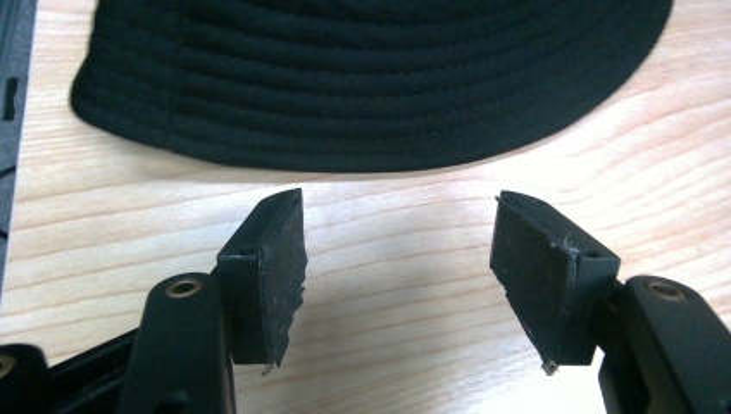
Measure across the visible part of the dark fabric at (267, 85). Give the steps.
Actual size ~ 20.1 cm
Opposite edges: (74, 85), (619, 85)
Size in the image = 619 - 74 = 545 px
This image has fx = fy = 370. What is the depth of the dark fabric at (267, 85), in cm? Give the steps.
Distance from the camera = focal length * actual size / size in the image = 370 * 20.1 / 545 = 13.6 cm
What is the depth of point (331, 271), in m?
0.13
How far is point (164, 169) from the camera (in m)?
0.14
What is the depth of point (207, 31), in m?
0.12
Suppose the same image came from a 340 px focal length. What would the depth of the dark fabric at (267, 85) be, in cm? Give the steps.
Distance from the camera = focal length * actual size / size in the image = 340 * 20.1 / 545 = 12.5 cm
